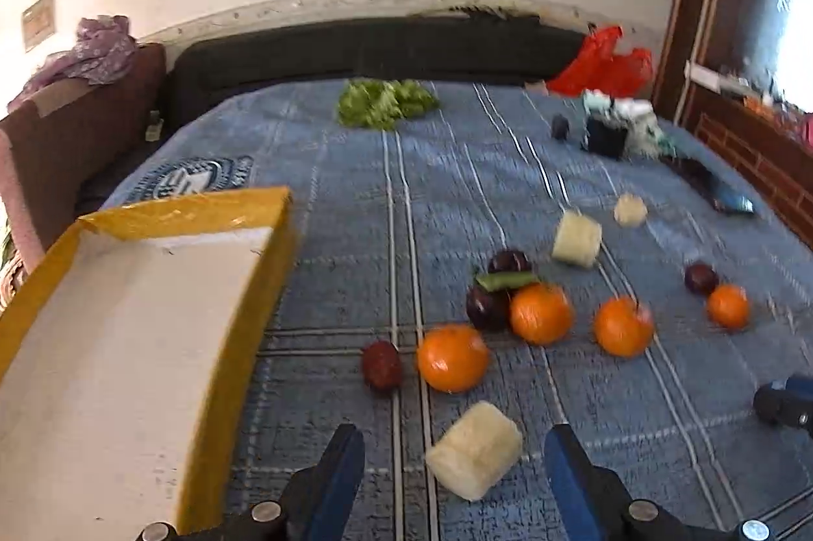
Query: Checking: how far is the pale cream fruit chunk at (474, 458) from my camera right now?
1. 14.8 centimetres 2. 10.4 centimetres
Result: 1. 14.8 centimetres
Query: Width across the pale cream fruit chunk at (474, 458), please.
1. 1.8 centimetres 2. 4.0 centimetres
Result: 2. 4.0 centimetres
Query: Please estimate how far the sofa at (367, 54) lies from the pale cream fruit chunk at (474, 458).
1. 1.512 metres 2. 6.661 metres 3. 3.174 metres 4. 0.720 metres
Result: 1. 1.512 metres
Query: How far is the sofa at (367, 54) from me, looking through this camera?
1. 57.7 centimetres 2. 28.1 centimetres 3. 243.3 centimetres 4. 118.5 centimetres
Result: 4. 118.5 centimetres
